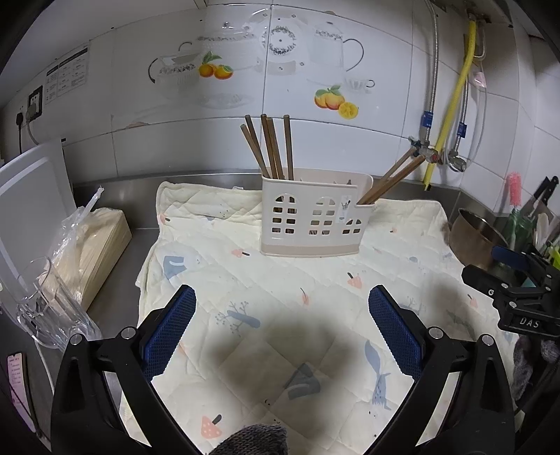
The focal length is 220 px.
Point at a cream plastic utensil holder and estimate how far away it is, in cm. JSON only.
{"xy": [312, 215], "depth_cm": 33.9}
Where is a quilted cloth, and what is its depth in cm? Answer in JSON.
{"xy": [282, 343], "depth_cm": 23.9}
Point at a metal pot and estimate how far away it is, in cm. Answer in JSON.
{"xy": [465, 237], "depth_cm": 36.7}
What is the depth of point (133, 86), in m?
0.282
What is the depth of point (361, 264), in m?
0.375
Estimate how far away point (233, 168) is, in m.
0.421
